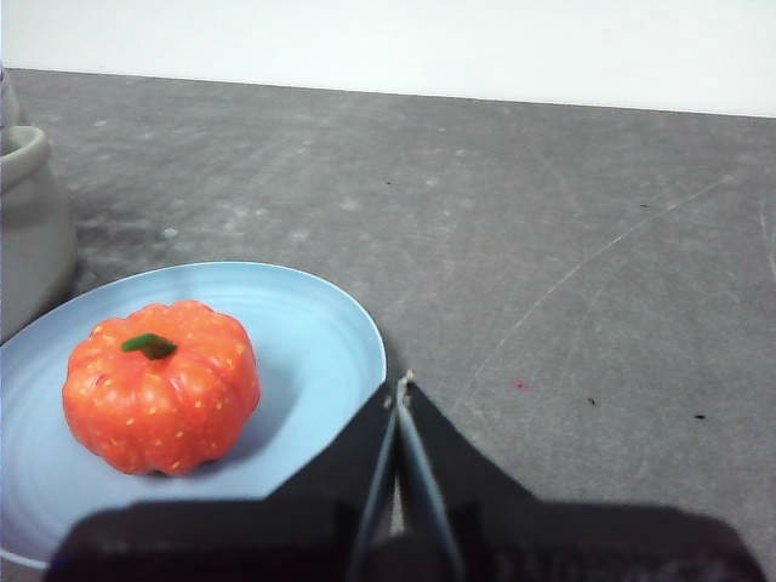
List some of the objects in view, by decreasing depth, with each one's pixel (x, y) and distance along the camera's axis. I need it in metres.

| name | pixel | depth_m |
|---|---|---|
| light blue plate | [321, 355] | 0.307 |
| gray ceramic pot | [38, 230] | 0.290 |
| orange toy pumpkin | [169, 389] | 0.219 |

